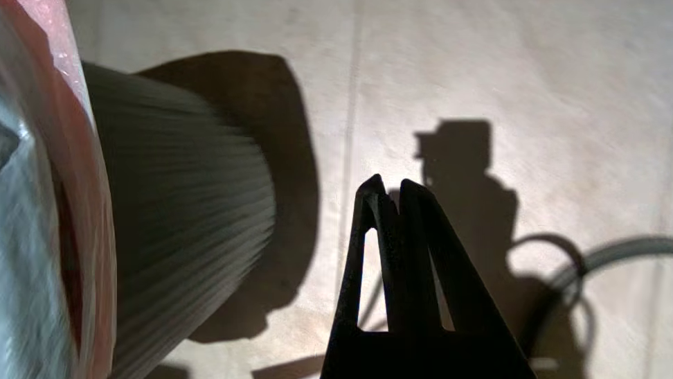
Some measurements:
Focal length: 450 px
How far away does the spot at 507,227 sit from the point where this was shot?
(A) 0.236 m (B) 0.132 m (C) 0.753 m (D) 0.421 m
(D)
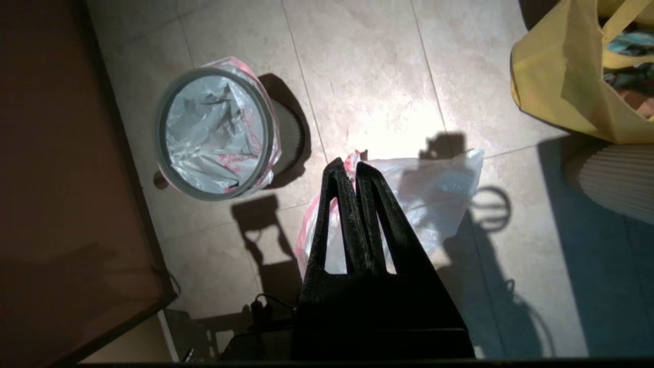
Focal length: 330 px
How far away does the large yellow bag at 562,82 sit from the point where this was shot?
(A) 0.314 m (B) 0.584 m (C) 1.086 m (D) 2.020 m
(B)
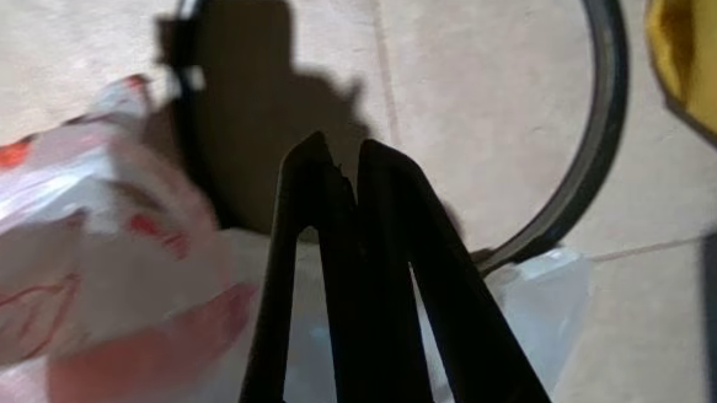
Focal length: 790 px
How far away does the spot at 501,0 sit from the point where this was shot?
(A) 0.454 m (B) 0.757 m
(A)
